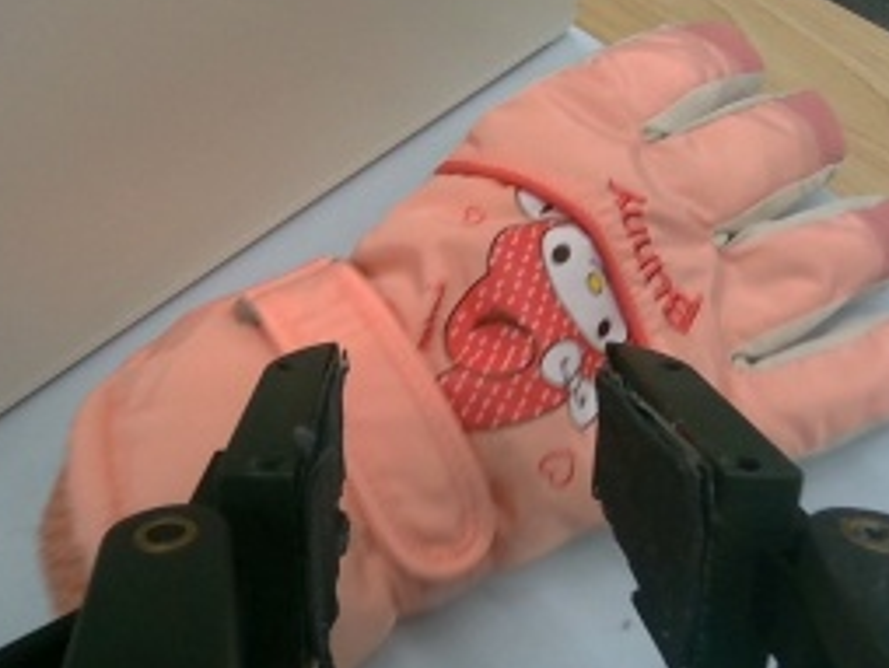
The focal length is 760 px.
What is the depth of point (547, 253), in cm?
14.6
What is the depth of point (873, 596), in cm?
6.1
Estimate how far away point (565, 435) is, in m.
0.142
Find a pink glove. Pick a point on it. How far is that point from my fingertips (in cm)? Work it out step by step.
Where the fingertips would meet: pixel (467, 421), depth ≈ 11.2 cm
Pink glove: pixel (603, 229), depth ≈ 15.1 cm
Forward = object depth - fingertip depth = 15.1 - 11.2 = 3.9 cm
Right of the fingertips ≈ 3.0 cm
Down from the fingertips ≈ -3.6 cm
Straight-line distance = √(forward² + right² + down²) = √(3.9² + 3.0² + (-3.6)²) = 6.1 cm
